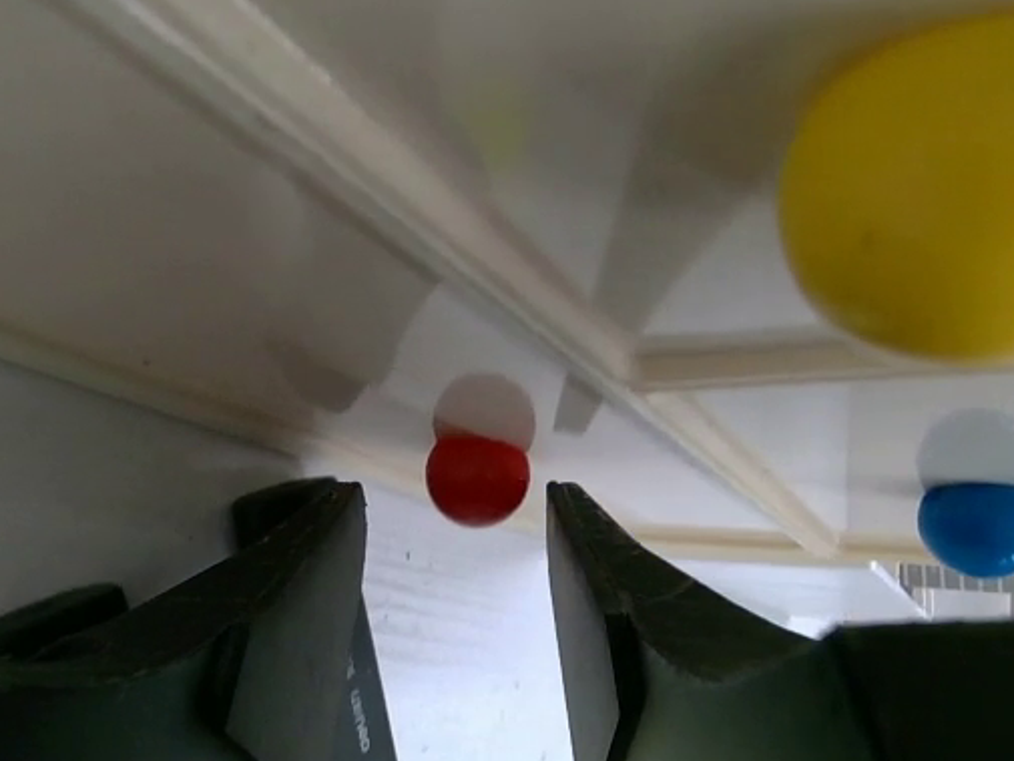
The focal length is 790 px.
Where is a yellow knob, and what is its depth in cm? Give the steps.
Location: (948, 177)
Edge pixels: (947, 25), (947, 360)
Span in pixels = 360 − 25 = 335 px
Physical span ≈ 1.7 cm
Depth = focal length × physical span / span in pixels = 790 × 1.7 / 335 = 4.0 cm
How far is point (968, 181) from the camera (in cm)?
3.8
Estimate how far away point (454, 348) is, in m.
0.090
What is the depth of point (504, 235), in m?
0.063
